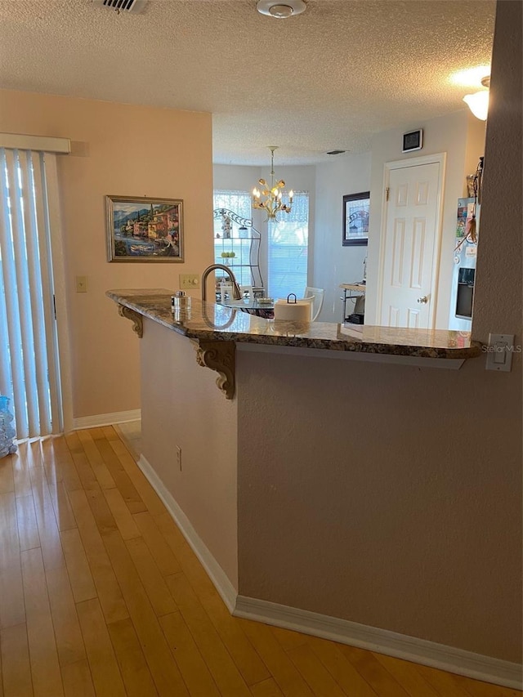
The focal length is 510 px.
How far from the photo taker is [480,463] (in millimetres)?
1516

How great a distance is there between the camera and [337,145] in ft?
17.0

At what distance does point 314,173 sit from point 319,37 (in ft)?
15.3

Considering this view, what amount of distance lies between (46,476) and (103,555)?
3.20ft

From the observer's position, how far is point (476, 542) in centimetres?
157

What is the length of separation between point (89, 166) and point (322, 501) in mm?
2897

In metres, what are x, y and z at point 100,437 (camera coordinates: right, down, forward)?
(-1.17, 0.64, 3.67)

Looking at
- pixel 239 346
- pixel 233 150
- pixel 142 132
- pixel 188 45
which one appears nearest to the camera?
pixel 239 346

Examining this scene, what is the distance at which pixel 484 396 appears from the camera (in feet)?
4.85

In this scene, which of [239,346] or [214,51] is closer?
[239,346]

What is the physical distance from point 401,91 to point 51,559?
3.31 m

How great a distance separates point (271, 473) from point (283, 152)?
4619 mm

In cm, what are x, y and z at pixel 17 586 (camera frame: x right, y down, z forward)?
(-100, 97, 208)

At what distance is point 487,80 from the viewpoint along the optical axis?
2967mm

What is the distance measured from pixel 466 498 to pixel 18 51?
9.38ft

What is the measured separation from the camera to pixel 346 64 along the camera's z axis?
272 centimetres

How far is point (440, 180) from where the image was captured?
12.9 ft

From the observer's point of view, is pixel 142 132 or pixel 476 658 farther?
pixel 142 132

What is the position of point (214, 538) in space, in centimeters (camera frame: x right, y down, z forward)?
(-20, 79, 212)

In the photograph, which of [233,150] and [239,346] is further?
[233,150]

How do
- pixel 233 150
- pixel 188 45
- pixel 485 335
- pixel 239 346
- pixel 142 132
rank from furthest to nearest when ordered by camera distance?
pixel 233 150, pixel 142 132, pixel 188 45, pixel 239 346, pixel 485 335

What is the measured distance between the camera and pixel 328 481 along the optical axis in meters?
1.71

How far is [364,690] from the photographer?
1.58 metres
